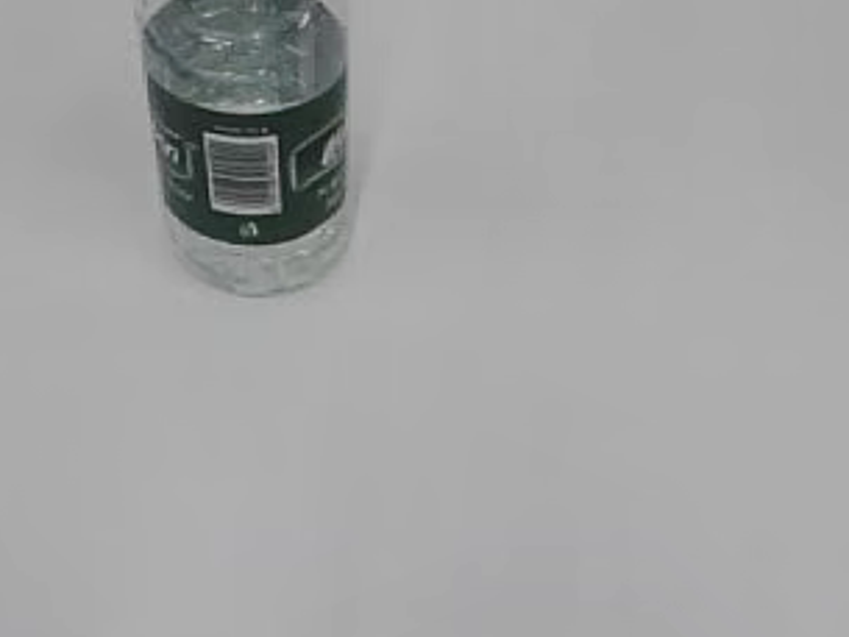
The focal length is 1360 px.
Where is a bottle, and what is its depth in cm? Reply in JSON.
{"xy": [240, 68], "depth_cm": 37.7}
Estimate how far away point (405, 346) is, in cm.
44.1
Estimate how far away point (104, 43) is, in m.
0.52
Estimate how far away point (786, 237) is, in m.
0.49
